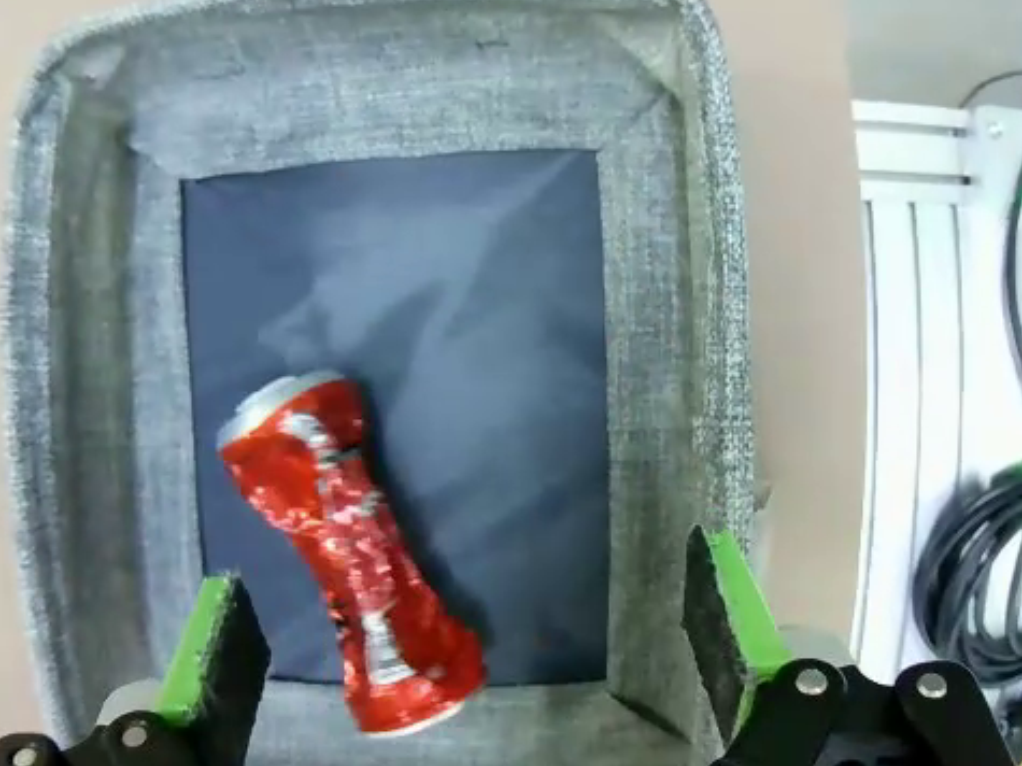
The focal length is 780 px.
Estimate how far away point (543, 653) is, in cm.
28.2
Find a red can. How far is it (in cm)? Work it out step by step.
Location: (353, 556)
Edge pixels: (271, 383), (432, 721)
Size in the image = √((432 − 271)² + (721 − 383)²) = 374 px
Real size ≈ 12.3 cm
Depth = focal length × real size / size in the image = 780 × 12.3 / 374 = 25.7 cm
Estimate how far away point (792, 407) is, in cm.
27.5
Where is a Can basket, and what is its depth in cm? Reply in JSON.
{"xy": [41, 379], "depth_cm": 23.4}
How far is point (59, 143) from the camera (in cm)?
23.6
